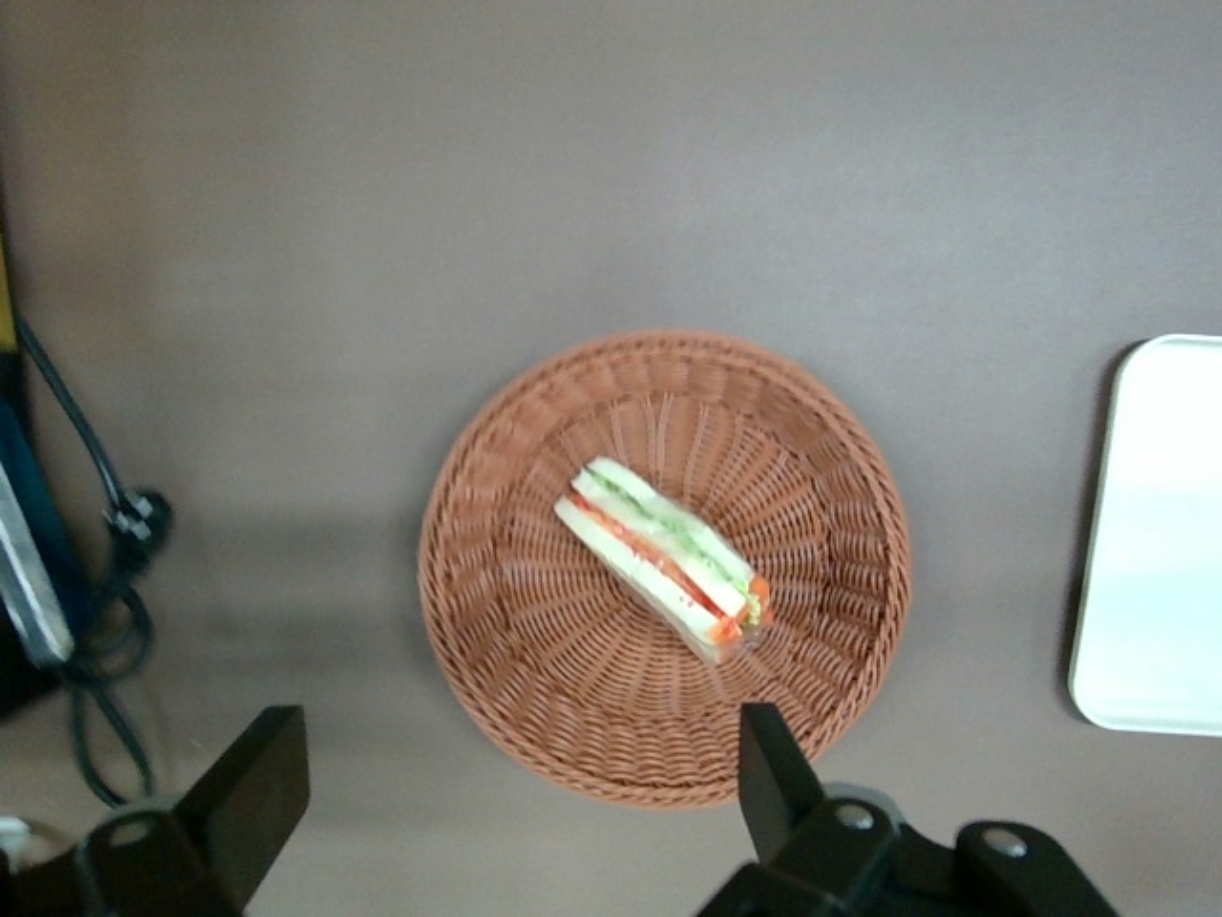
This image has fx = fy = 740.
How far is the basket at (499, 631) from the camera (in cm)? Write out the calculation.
True size: about 29.2 cm
Opposite edges: (443, 673), (883, 463)
Size in the image = sqrt((883 - 443)^2 + (673 - 463)^2) = 488 px
Distance = focal length * true size / size in the image = 740 * 29.2 / 488 = 44.3 cm
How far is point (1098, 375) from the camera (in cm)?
47.9
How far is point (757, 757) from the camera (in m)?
0.130
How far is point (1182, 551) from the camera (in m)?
0.489
